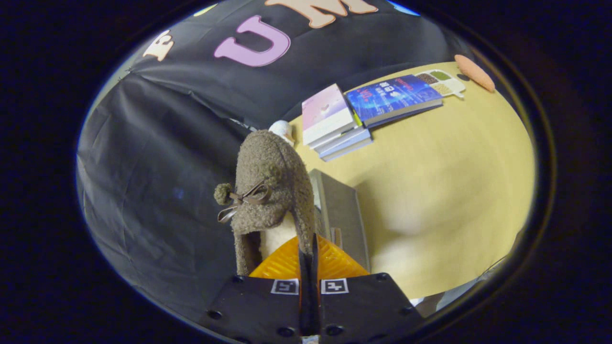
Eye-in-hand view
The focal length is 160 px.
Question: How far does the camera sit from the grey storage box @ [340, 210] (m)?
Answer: 0.258

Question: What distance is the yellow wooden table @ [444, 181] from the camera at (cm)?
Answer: 24.9

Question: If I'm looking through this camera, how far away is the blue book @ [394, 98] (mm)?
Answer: 333

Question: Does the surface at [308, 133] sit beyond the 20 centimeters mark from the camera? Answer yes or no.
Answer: Yes

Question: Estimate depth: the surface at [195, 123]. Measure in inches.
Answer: 24.0

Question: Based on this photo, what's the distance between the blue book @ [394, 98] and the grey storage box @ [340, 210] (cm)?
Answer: 37.2

